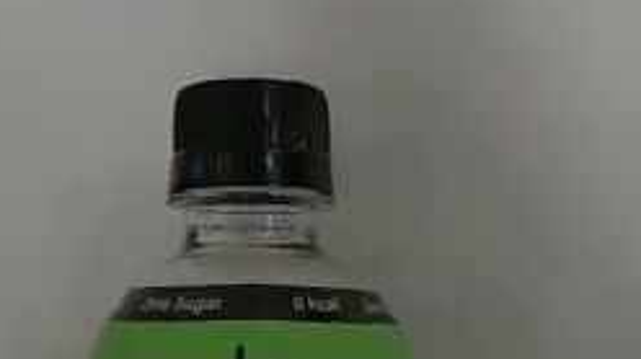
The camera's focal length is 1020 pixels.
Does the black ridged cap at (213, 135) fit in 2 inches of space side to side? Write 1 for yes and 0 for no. 1
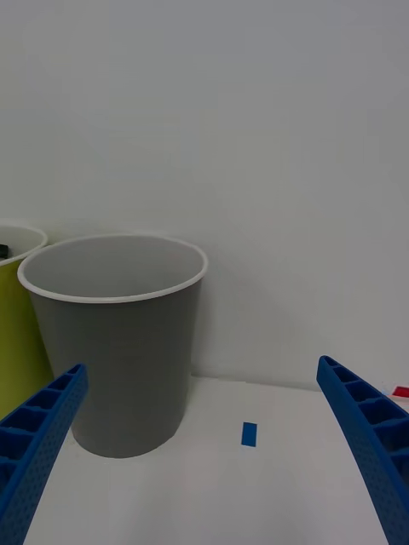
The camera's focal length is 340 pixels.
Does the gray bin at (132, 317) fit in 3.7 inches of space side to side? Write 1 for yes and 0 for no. 0
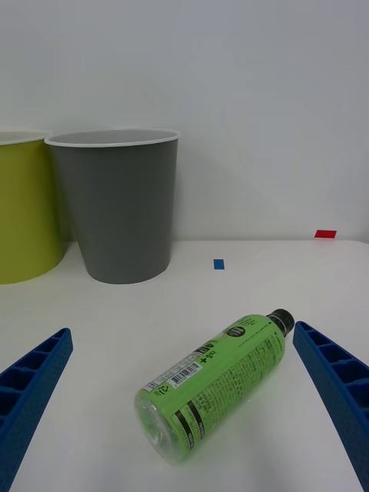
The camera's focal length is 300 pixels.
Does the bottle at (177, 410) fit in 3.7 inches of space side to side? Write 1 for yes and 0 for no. 1
